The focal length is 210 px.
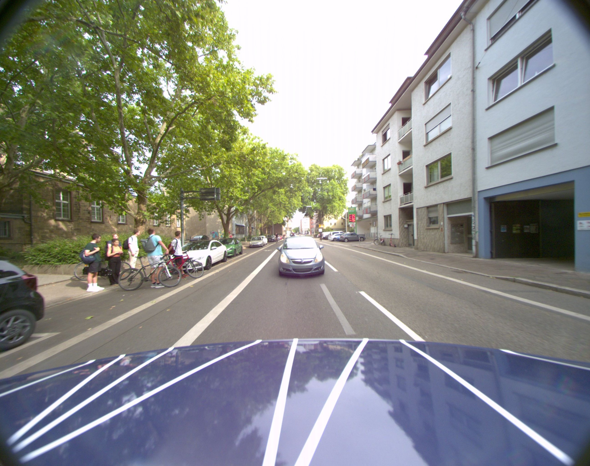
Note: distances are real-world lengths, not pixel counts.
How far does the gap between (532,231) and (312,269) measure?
11.0 m

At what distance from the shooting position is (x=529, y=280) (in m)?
6.77

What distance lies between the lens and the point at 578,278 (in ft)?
21.6

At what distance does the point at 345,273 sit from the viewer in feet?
28.2

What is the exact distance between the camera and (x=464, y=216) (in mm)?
11358

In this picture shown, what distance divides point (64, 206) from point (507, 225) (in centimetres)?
3638

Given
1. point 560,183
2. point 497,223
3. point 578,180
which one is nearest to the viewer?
point 578,180

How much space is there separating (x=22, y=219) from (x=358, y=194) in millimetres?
47179

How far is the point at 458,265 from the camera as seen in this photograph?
9963 mm

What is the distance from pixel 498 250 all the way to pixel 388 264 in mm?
5138

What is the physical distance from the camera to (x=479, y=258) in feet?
33.8

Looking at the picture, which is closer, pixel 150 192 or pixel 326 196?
pixel 150 192

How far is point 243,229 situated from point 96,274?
46289 millimetres

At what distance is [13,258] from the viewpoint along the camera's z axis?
1230 cm

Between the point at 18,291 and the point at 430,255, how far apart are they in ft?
53.2

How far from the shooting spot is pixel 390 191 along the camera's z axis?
19.9 meters

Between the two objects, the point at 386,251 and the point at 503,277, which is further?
the point at 386,251

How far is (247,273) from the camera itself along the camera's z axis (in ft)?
30.2

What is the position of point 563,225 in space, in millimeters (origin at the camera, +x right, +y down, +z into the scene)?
(13298, -484, 10287)

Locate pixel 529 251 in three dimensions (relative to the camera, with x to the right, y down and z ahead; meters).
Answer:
(11.13, 0.80, 9.89)

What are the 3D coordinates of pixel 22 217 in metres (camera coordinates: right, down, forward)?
(-23.81, -1.52, 18.03)

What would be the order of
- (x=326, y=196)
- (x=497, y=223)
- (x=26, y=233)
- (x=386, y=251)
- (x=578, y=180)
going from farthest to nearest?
1. (x=326, y=196)
2. (x=26, y=233)
3. (x=386, y=251)
4. (x=497, y=223)
5. (x=578, y=180)

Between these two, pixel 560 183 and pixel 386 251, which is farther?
pixel 386 251
